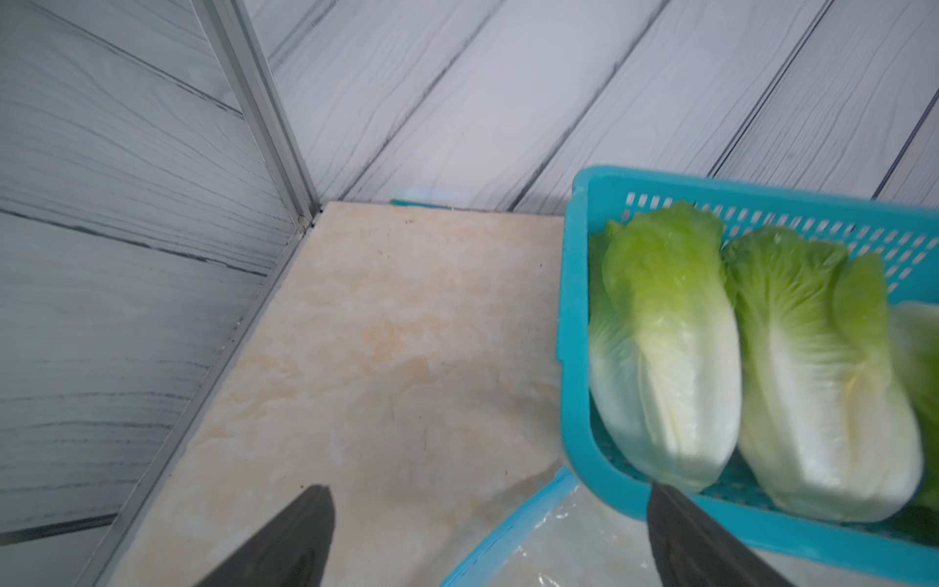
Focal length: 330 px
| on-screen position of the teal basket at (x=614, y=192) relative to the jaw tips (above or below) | above |
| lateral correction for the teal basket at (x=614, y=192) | right |
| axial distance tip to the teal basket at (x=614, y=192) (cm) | 23 |
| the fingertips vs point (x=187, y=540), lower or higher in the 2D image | higher |
